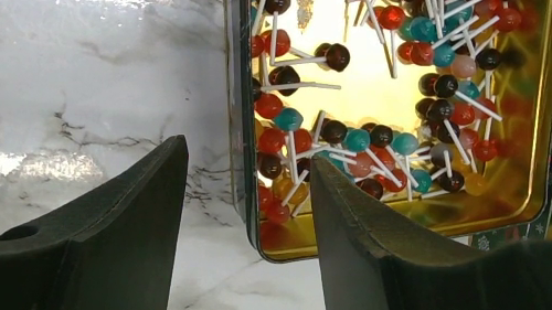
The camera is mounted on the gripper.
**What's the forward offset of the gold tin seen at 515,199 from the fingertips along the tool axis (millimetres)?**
43 mm

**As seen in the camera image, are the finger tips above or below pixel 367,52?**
Below

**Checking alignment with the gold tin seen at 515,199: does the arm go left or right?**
Right

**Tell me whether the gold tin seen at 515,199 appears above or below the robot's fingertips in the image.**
Below

